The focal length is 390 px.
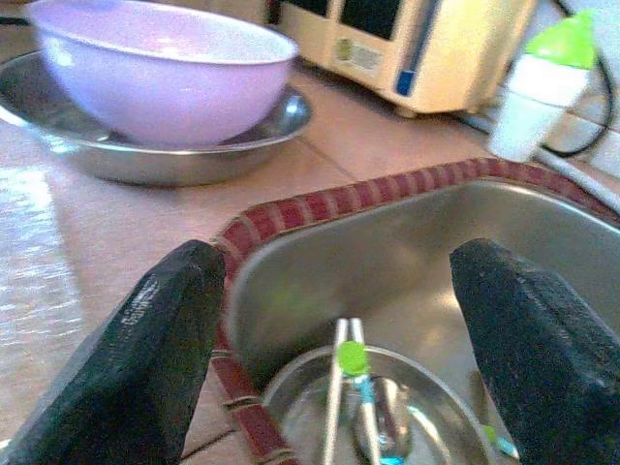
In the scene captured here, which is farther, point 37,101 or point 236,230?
point 37,101

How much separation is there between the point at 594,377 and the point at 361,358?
0.802ft

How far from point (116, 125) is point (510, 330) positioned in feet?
0.69

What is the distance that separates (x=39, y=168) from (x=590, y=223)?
1.244ft

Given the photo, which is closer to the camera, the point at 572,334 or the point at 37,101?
the point at 572,334

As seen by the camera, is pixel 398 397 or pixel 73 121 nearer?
pixel 73 121

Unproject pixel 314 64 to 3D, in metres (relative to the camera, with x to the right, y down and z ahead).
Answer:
(0.006, -0.172, 0.408)

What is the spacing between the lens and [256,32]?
0.919ft

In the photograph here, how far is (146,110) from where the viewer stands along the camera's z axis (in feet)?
0.66

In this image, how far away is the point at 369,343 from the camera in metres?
0.32

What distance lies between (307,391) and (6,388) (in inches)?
7.72

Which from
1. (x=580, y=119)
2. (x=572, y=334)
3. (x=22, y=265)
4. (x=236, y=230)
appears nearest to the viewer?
(x=572, y=334)

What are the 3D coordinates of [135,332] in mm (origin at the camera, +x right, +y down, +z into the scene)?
(-28, 17, 62)

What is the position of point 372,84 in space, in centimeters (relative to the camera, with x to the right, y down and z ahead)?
(5.8, -13.1, 35.5)

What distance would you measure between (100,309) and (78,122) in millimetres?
135

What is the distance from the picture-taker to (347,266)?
269 millimetres

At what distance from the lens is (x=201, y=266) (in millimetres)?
83

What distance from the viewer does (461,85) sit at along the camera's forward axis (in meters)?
0.34

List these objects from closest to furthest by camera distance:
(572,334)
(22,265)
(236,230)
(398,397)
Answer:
1. (572,334)
2. (22,265)
3. (236,230)
4. (398,397)

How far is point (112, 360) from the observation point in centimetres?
5.8

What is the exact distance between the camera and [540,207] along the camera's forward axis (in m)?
0.32

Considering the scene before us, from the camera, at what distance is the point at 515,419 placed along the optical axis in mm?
72

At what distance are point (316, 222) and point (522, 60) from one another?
22.9 centimetres
